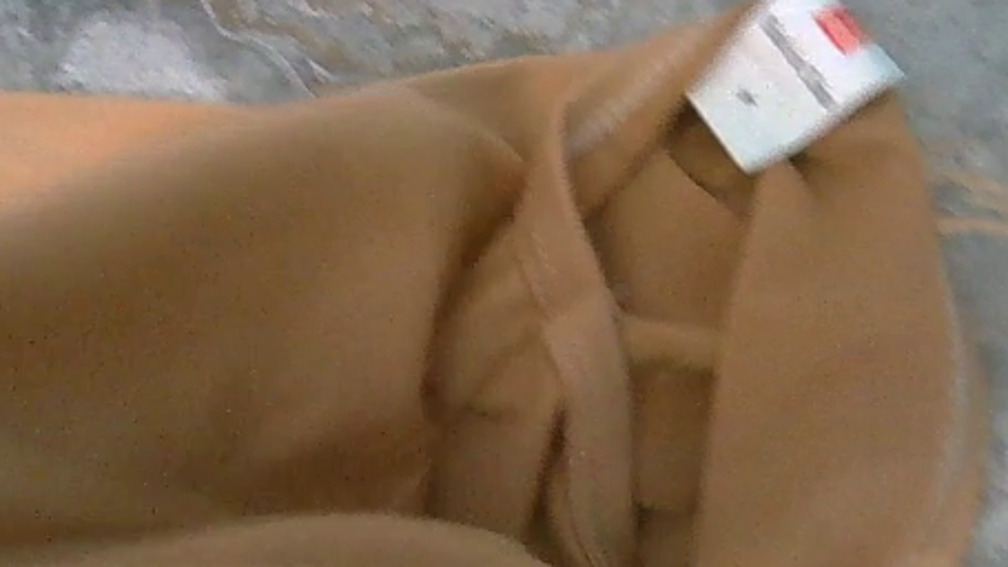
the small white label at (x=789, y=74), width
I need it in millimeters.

30 mm.

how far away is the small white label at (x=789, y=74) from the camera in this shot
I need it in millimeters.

153 mm.

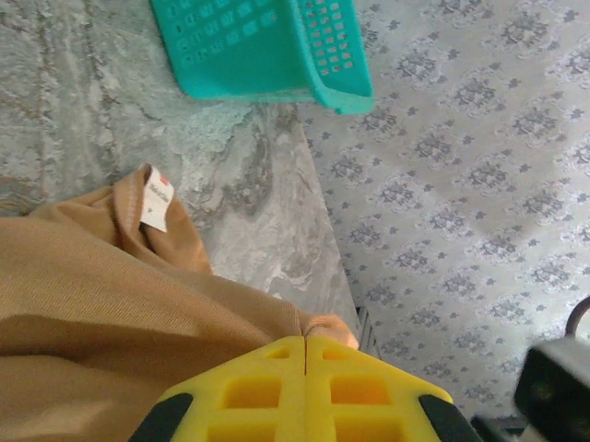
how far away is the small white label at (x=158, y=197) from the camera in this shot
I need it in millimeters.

197 mm.

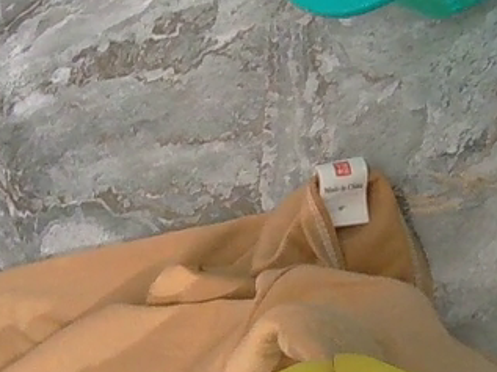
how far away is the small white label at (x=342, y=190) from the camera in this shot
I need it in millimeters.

293 mm.

